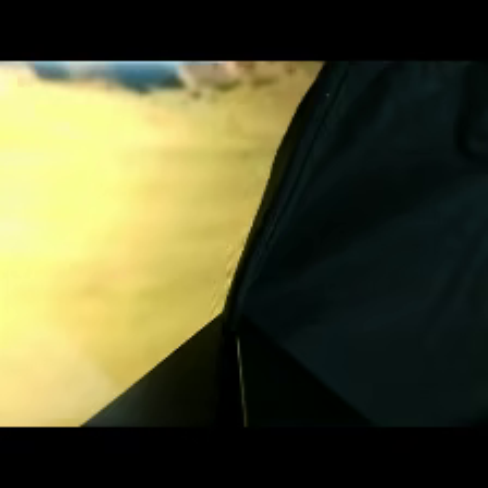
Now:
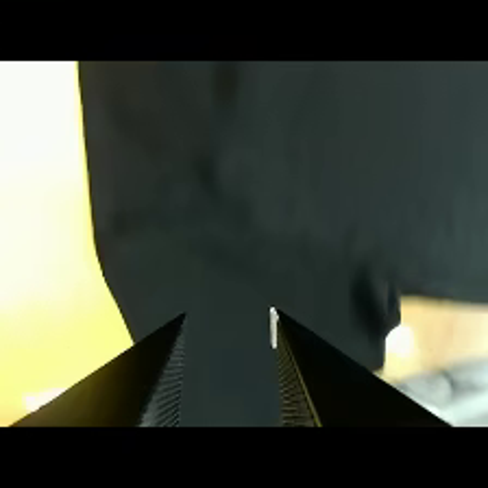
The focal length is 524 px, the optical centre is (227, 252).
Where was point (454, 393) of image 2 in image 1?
out of view
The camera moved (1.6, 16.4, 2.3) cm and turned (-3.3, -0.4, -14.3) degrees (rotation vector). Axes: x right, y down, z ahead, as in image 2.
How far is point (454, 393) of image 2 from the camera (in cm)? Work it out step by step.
Same point in image 1: out of view, so can't triangulate
Depth by eye ≈ 55.3 cm
